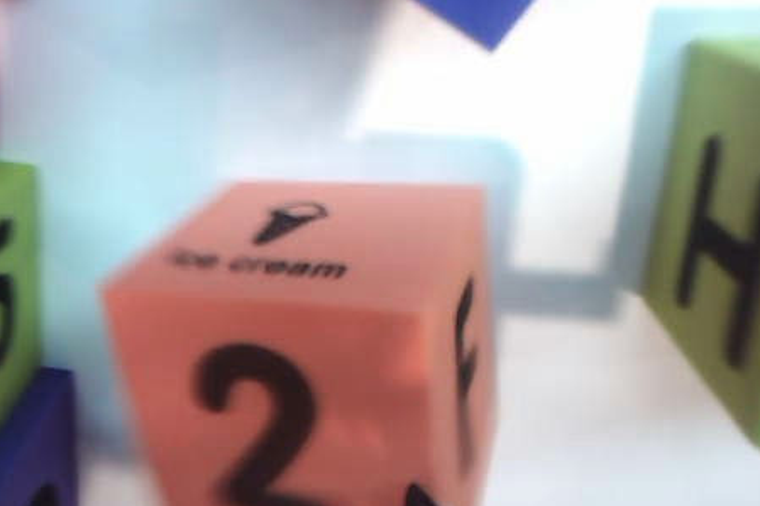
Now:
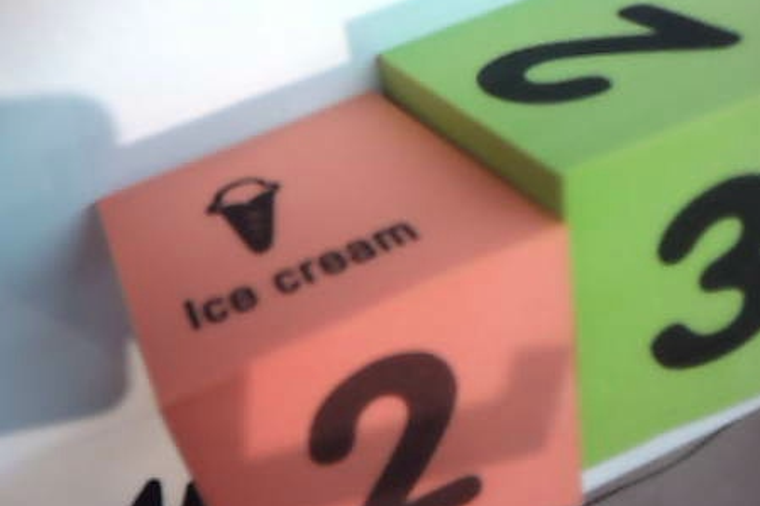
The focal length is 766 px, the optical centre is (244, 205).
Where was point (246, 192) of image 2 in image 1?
moved
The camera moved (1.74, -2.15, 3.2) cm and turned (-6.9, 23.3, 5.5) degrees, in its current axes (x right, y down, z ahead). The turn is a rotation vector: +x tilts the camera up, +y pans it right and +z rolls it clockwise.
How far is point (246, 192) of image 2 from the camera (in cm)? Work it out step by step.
Match in image 1: it moved, so can't triangulate
Depth by eye ≈ 11.2 cm
